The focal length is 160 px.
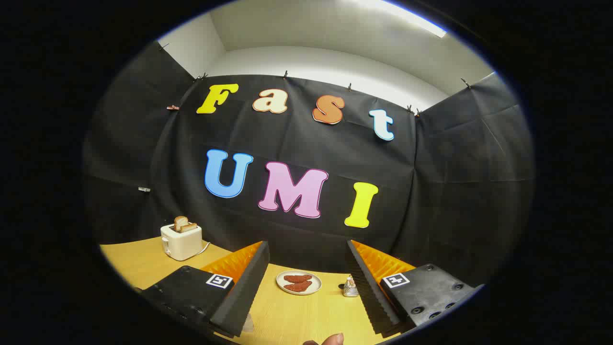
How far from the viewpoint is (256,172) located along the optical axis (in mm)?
812

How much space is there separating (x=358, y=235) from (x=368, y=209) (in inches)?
6.85

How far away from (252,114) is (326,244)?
981 millimetres

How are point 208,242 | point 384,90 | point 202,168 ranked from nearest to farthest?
point 208,242, point 202,168, point 384,90

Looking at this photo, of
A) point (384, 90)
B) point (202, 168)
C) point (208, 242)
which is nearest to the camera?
point (208, 242)

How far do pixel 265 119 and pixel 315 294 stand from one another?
106.0 cm

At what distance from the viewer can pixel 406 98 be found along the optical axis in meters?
0.987

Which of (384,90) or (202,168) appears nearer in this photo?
(202,168)

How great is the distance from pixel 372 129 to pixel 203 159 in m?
1.072

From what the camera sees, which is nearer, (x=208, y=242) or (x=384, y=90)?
(x=208, y=242)

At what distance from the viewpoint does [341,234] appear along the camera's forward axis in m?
0.787

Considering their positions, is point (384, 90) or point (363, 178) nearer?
point (363, 178)

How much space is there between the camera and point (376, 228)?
0.796 metres

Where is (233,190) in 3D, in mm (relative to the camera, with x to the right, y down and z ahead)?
(-429, 79, 797)

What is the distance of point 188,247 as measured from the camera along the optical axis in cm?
47.5

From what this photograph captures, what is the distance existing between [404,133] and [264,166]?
0.925 m

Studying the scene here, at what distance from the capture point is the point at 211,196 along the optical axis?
78.8 centimetres

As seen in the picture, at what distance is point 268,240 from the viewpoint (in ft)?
2.533

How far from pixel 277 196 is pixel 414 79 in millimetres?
1804

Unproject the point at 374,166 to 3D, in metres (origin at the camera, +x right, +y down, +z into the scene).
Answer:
(0.360, -0.076, 0.840)

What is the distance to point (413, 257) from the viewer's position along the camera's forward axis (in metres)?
0.639

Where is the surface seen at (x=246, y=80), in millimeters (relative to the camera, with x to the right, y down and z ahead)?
(-488, -855, 890)

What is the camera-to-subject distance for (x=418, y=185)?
803mm
